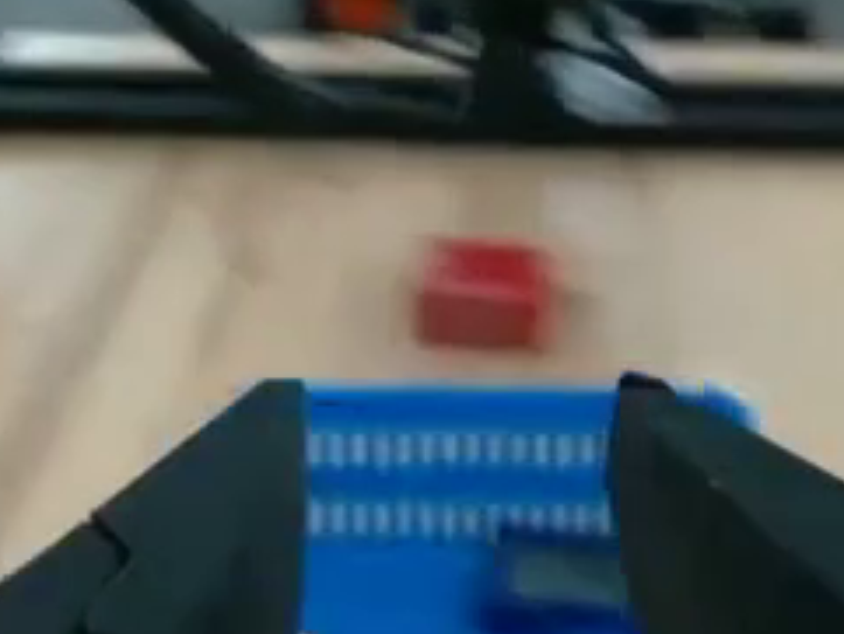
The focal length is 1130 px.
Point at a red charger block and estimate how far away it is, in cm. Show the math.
Position in the image: (485, 281)
Endpoints: (418, 294), (551, 294)
Apparent span = 551 − 418 = 133 px
Actual span ≈ 5.3 cm
Distance from the camera = focal length × actual span ÷ apparent span = 1130 × 5.3 ÷ 133 = 45.0 cm
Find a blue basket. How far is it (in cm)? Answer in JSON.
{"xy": [446, 467], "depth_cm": 34.4}
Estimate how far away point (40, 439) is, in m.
0.412
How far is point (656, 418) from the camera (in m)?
0.093
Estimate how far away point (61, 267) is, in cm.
52.0
